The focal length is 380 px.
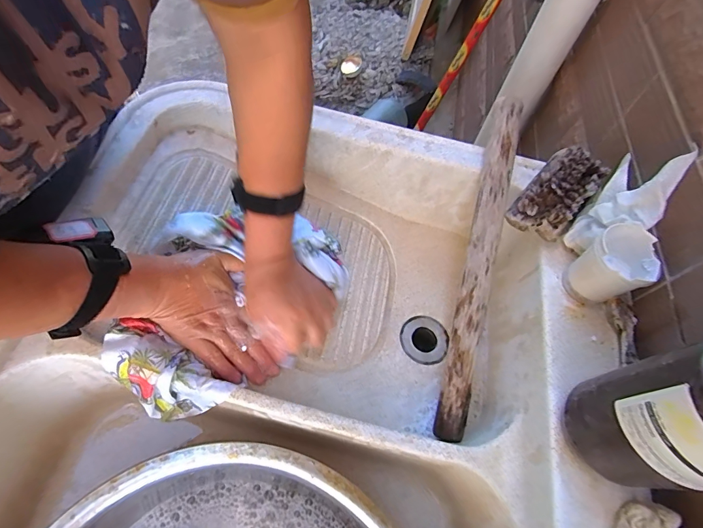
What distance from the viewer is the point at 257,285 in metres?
0.382

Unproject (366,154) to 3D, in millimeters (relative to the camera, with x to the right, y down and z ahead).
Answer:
(18, -143, 500)

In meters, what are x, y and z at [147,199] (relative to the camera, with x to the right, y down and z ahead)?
(-0.242, -0.076, 0.437)

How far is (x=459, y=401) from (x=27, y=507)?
0.466m

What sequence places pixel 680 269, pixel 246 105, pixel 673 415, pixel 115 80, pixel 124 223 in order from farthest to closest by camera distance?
1. pixel 124 223
2. pixel 680 269
3. pixel 246 105
4. pixel 673 415
5. pixel 115 80

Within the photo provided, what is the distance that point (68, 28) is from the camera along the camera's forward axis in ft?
0.574

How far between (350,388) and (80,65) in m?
0.379

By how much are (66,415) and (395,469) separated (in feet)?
1.255

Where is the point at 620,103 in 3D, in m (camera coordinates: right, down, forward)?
(0.347, -0.208, 0.520)

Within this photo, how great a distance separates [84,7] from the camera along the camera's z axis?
17.7 centimetres

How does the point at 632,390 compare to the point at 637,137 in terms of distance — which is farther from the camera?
the point at 637,137

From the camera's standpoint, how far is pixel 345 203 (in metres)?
0.550

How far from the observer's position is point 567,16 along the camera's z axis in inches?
24.60

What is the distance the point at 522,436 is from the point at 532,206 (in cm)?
24.2

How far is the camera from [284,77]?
29.1 centimetres

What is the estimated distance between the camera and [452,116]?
1.716 metres

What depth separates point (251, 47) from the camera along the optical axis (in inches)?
10.75

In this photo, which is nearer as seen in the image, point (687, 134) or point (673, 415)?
point (673, 415)

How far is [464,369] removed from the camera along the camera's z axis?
1.397ft

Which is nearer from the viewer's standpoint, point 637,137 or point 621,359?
point 621,359

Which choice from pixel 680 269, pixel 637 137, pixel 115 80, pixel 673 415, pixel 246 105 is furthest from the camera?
pixel 637 137

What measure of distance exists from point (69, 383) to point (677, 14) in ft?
2.519

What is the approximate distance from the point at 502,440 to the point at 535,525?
7.4 centimetres
